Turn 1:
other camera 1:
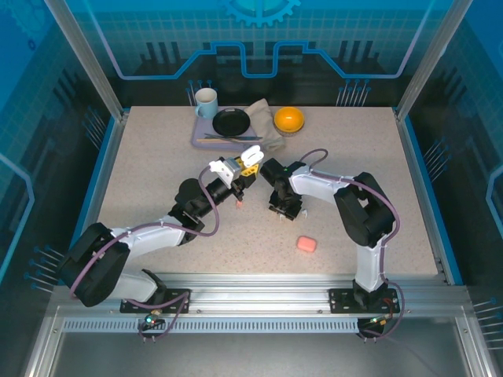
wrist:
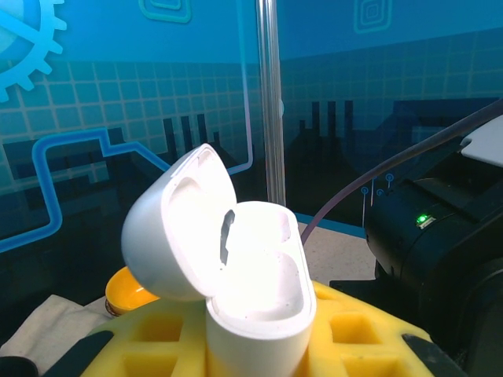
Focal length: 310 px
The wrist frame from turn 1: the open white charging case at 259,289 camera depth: 2.4 inches
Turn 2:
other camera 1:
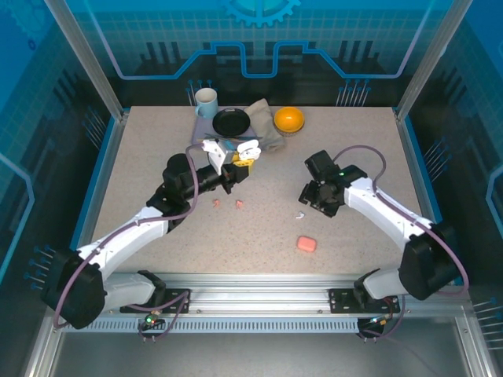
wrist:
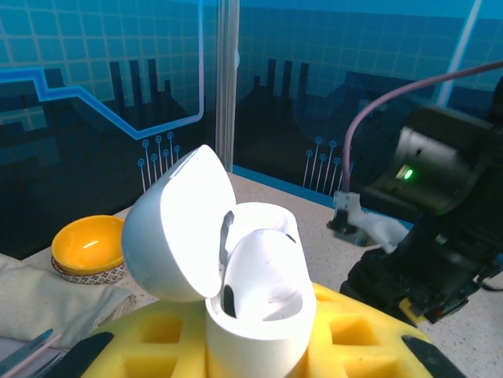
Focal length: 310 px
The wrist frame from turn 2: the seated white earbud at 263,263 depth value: 2.2 inches
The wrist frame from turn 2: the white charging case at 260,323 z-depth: 2.0 inches
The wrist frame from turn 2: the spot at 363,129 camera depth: 26.8 inches
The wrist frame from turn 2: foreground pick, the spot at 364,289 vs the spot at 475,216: the spot at 475,216
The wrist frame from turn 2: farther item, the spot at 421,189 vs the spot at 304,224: the spot at 304,224
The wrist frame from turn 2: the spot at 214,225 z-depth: 2.6 inches
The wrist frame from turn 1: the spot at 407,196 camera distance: 6.0 inches
